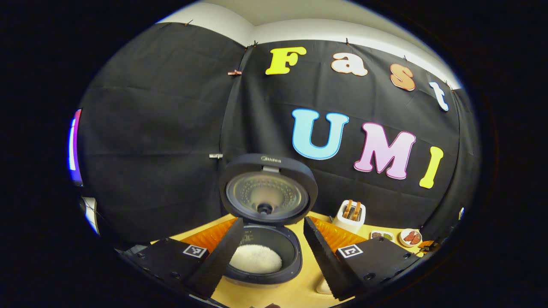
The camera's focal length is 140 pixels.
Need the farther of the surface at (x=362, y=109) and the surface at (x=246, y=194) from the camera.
the surface at (x=362, y=109)
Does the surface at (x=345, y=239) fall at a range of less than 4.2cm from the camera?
no
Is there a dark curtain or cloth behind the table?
Yes, a black one.
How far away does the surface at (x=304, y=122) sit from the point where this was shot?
about 78cm
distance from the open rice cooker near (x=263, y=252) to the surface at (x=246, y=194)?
about 25cm
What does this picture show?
It shows a gripper in front of an open black rice cooker on a table, with colourful letters on a black cloth backdrop.
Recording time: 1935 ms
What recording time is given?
The recording time given is 1935 ms.
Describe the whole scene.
A fisheye view looks past two gripper fingers at an open black rice cooker with white contents, sitting on a light wooden-looking table. A small white toaster and a few other items are to the right. Black cloth hangs behind, with colourful letters spelling "Fast UMI".
